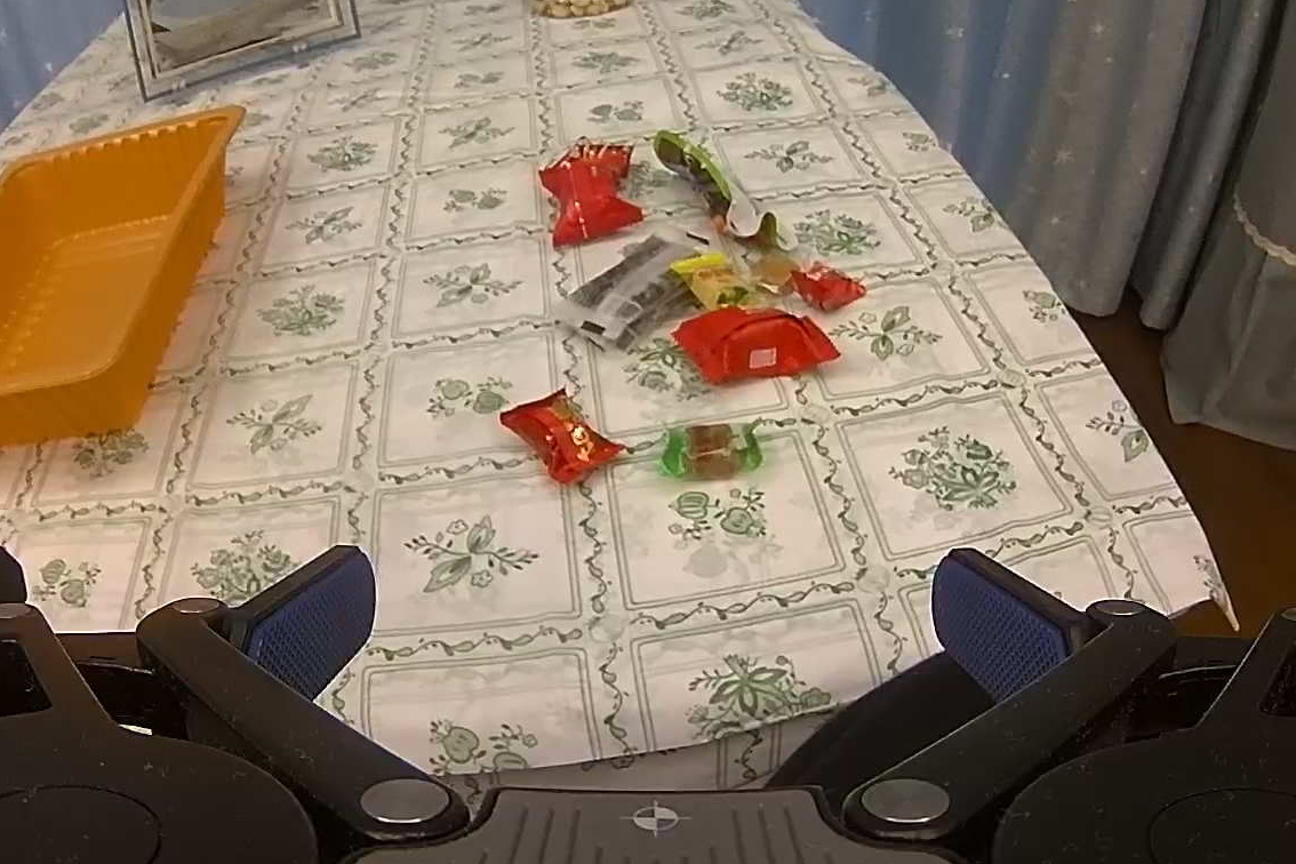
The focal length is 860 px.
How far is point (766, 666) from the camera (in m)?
0.289
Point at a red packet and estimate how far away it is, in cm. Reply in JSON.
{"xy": [561, 433], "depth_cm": 35.7}
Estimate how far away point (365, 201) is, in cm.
53.5
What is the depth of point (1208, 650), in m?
0.076
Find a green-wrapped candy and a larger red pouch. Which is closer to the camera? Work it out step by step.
Green-wrapped candy: pixel (711, 450), depth ≈ 35.1 cm
Larger red pouch: pixel (753, 343), depth ≈ 38.6 cm
Depths: 35.1 < 38.6
Answer: green-wrapped candy
